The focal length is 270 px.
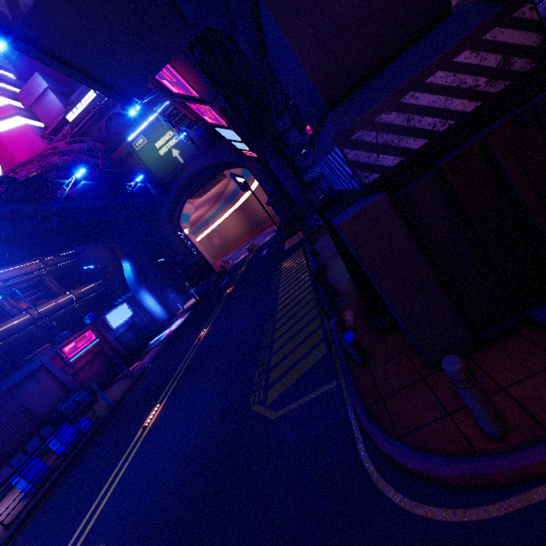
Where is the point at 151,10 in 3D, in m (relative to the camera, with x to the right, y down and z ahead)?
(-2.17, -4.68, 4.87)

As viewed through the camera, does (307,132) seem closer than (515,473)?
No

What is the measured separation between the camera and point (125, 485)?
7391 mm

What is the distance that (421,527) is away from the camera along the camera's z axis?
2.90 metres

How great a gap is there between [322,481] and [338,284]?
19.8 ft

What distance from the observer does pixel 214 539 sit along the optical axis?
4.34 meters

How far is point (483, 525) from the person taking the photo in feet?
8.64

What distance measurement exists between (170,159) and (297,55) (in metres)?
30.9

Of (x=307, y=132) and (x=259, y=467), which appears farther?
(x=307, y=132)

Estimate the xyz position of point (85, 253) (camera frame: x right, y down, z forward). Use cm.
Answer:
(-2296, -235, 3347)

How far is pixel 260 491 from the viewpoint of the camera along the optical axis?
454 cm

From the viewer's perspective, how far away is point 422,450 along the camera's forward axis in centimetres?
335

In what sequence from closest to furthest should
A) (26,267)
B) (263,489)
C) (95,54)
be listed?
(263,489) < (95,54) < (26,267)

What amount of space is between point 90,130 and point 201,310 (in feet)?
92.5

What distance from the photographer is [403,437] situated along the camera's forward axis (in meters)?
3.61

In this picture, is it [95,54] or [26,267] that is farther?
[26,267]

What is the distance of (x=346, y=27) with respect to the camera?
377 centimetres

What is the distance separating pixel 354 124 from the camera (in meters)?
3.74

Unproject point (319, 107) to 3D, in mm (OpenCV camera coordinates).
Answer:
(751, -2681, 4410)

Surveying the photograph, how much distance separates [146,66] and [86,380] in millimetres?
23325

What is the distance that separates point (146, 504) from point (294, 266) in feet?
39.3

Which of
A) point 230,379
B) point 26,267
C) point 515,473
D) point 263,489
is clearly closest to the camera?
point 515,473

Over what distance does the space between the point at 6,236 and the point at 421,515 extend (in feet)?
69.2
